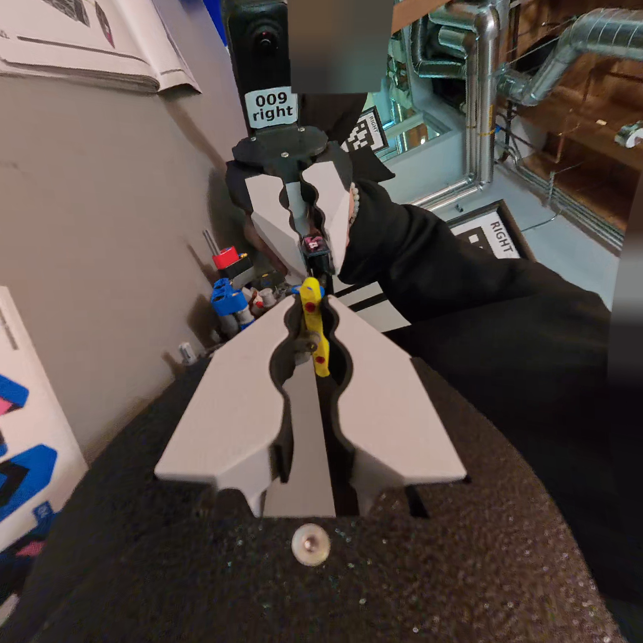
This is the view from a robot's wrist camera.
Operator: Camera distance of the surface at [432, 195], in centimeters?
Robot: Estimated at 394.2 centimeters.
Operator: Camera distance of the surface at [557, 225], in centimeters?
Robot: Estimated at 318.4 centimeters.
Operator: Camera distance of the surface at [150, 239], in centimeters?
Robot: Estimated at 15.1 centimeters.
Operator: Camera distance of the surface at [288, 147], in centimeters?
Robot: Estimated at 24.0 centimeters.
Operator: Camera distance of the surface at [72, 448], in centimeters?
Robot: Estimated at 8.3 centimeters.
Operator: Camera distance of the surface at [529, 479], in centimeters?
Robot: Estimated at 6.4 centimeters.
